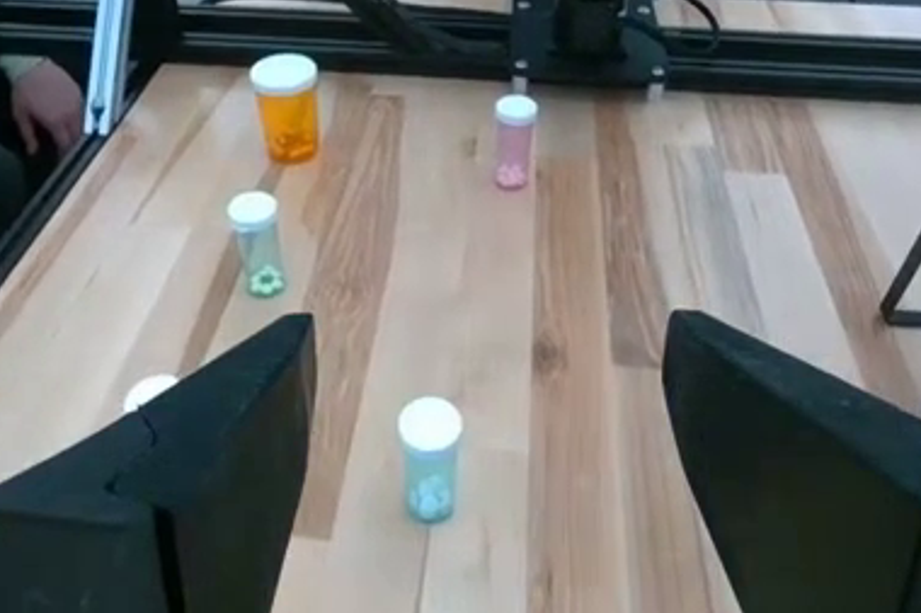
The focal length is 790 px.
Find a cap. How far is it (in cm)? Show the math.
Position in the image: (282, 73)
Edges: (250, 75), (316, 75)
Size in the image = 316 - 250 = 66 px
True size ≈ 4.5 cm
Depth = focal length * true size / size in the image = 790 * 4.5 / 66 = 53.9 cm
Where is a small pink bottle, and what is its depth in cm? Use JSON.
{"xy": [515, 107], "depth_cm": 50.9}
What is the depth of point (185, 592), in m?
0.062
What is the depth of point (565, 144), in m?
0.583
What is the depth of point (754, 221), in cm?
51.4
